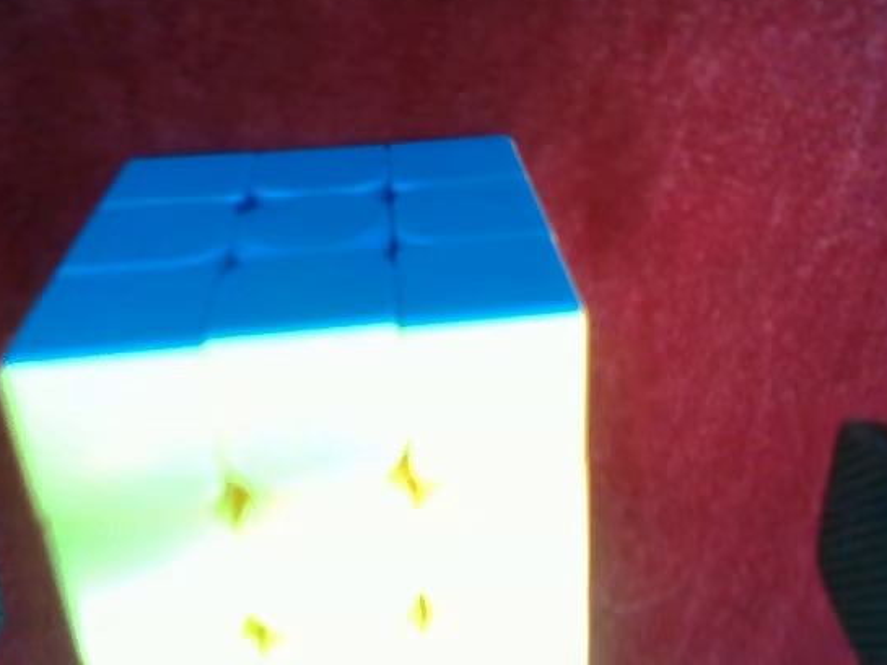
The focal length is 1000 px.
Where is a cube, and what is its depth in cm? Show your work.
Location: (313, 421)
Edge pixels: (5, 405), (585, 400)
Size in pixels = √((585 − 5)² + (405 − 400)²) = 580 px
Real size ≈ 5.7 cm
Distance = focal length × real size / size in pixels = 1000 × 5.7 / 580 = 9.8 cm
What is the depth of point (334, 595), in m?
0.110
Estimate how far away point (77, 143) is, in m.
0.143
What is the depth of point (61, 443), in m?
0.097
